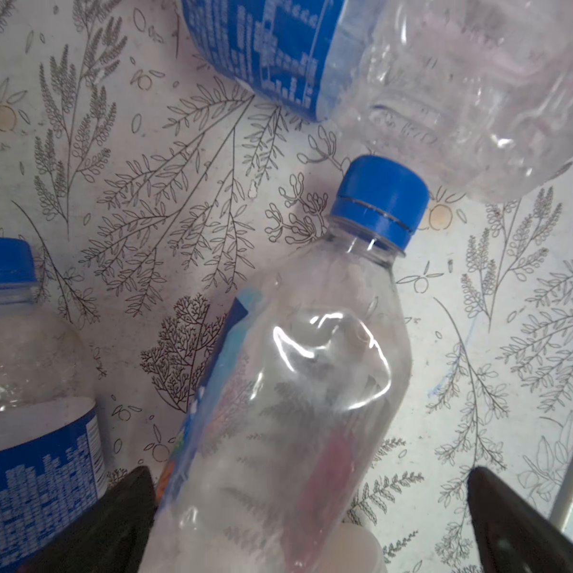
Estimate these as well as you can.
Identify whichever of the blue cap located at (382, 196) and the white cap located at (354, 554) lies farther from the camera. My answer is the white cap.
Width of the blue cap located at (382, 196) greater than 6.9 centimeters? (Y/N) N
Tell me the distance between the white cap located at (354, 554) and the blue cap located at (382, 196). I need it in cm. ~14.8 centimeters
